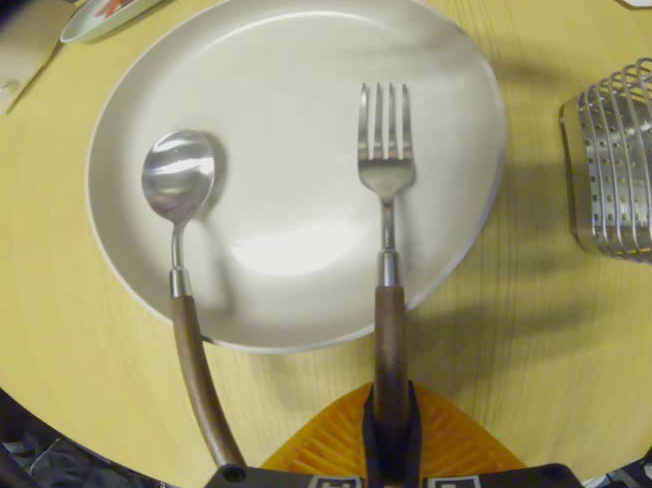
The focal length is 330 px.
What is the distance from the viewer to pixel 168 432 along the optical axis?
17.8 cm

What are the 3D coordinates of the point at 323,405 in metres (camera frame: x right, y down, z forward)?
(-0.005, 0.099, 0.159)

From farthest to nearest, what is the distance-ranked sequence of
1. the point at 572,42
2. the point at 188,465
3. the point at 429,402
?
the point at 188,465 > the point at 572,42 > the point at 429,402

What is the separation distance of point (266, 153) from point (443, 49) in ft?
0.330

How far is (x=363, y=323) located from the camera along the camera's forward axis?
0.393 ft

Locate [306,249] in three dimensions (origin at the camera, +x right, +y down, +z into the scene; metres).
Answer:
(-0.009, 0.003, 0.149)

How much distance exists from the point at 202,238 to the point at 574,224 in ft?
0.612

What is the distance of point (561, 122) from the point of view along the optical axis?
0.431 feet

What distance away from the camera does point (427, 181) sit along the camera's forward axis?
134 mm

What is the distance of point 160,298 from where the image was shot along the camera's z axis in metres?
0.142

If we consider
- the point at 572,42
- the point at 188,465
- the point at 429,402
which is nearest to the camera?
the point at 429,402

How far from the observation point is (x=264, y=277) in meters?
0.150

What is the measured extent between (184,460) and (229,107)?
27.1 centimetres

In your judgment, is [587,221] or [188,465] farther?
[188,465]

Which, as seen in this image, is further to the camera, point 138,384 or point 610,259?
point 138,384

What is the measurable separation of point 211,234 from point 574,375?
8.71 inches

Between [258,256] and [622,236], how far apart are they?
6.33 inches

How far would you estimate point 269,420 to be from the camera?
164mm

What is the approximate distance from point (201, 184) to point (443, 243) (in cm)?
11.4

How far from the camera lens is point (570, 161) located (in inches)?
5.27

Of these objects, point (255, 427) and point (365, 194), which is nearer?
point (365, 194)

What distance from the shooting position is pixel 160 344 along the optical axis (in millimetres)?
171

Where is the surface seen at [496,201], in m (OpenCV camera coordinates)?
(0.081, -0.025, 0.142)
